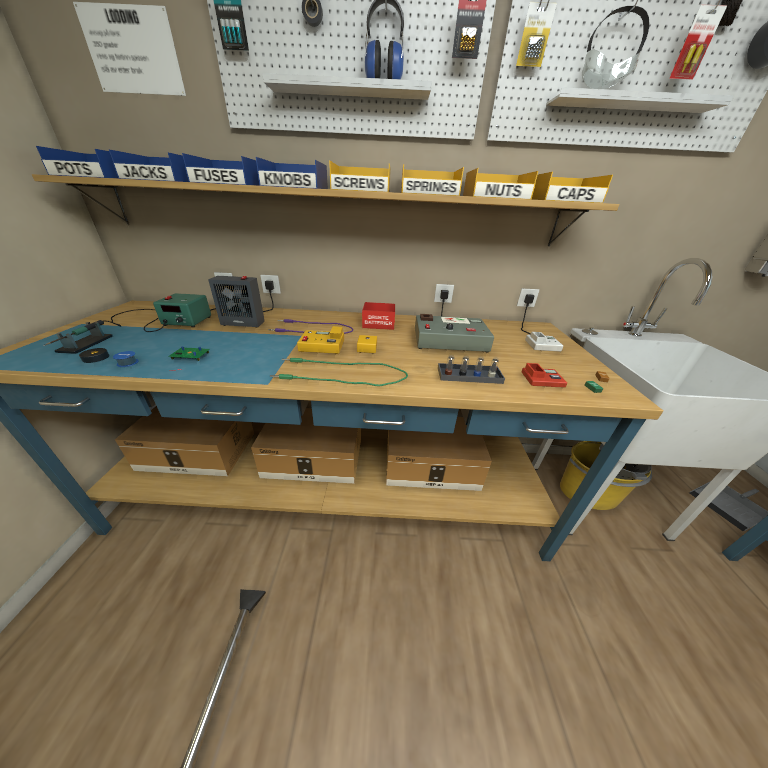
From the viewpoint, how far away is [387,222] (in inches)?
48.50

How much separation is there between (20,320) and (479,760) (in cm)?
207.1

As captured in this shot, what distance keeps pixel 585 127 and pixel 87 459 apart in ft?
7.971

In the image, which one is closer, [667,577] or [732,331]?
[667,577]

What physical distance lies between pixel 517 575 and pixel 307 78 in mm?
2017

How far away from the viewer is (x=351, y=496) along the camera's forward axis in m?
1.302

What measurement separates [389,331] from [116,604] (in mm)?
1509

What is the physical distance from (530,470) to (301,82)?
1823mm

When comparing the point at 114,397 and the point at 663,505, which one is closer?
the point at 114,397

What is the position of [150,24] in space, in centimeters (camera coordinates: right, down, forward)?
(-77.0, -118.5, 95.1)

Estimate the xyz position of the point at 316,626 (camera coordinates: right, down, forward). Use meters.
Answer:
(-0.252, 0.906, 1.077)

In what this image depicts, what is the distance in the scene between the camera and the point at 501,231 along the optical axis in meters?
1.235

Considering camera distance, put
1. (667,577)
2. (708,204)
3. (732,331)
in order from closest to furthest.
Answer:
(708,204) → (667,577) → (732,331)

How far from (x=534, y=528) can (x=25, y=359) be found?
2.122m

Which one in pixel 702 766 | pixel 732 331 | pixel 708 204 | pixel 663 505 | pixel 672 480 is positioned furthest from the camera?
pixel 672 480

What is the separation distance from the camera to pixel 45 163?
982 mm

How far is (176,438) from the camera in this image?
4.212 feet

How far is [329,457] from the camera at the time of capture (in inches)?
50.16

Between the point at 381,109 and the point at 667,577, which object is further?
the point at 667,577

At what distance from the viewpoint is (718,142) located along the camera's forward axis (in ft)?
3.413

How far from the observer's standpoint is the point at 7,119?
0.976m

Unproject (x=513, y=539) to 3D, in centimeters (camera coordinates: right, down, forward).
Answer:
(62.6, 75.1, 139.3)

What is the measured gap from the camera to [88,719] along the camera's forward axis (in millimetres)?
865
